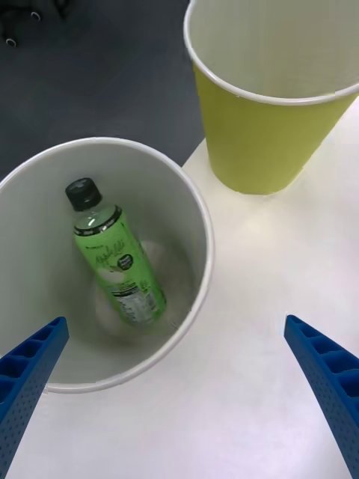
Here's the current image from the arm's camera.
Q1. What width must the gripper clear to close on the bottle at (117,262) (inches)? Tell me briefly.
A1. For the bottle at (117,262), the width is 2.3 in.

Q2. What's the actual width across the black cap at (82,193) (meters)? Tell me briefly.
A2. Side to side, the width of the black cap at (82,193) is about 0.030 m.

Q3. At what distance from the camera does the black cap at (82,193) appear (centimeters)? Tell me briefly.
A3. Measured from the camera, the black cap at (82,193) is 28.9 cm away.

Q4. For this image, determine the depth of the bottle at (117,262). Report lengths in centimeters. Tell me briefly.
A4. The estimated depth of the bottle at (117,262) from the camera is 31.7 cm.

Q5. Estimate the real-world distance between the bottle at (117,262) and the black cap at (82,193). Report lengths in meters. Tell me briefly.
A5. The distance of the bottle at (117,262) from the black cap at (82,193) is about 0.081 m.

